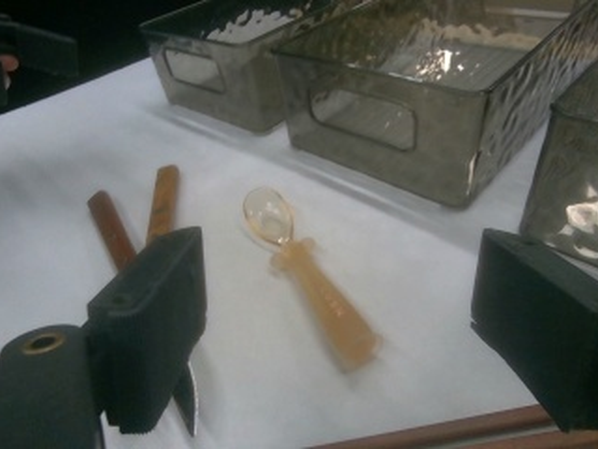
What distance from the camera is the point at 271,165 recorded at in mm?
311

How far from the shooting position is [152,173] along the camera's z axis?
327 mm

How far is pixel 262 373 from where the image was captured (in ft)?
0.605

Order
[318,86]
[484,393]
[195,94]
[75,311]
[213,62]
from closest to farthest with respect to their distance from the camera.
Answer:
[484,393]
[75,311]
[318,86]
[213,62]
[195,94]

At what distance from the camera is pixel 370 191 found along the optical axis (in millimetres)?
271

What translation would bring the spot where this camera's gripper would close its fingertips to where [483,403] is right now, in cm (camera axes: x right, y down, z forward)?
(6.4, 6.5, 4.9)

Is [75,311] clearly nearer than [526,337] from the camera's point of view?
No

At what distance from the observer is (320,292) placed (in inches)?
7.74

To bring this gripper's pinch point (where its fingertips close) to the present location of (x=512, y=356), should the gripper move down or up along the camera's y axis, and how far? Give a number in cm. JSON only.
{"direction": "down", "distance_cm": 2.1}

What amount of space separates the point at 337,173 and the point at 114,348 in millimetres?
241

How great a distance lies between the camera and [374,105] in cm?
24.5

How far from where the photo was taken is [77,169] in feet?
1.139

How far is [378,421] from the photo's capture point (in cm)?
16.2

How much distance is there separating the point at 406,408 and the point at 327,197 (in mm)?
145

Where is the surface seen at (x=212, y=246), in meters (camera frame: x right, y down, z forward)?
(-0.054, 0.013, 0.254)

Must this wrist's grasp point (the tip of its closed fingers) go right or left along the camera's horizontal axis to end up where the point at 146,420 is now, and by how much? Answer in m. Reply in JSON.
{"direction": "left", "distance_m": 0.035}

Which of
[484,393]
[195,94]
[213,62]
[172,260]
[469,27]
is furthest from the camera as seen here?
[469,27]

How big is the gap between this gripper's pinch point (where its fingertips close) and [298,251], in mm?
114

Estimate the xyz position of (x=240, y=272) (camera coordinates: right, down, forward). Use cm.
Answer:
(-3.4, 2.7, 23.3)

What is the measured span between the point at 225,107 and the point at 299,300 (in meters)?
0.213

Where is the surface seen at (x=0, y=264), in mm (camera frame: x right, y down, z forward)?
(-195, 26, 266)

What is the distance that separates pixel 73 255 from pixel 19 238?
0.055 meters

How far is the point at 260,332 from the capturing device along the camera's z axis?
20.1 centimetres

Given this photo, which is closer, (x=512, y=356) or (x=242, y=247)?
(x=512, y=356)

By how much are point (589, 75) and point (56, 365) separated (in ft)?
0.776

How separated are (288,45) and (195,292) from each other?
0.809 ft
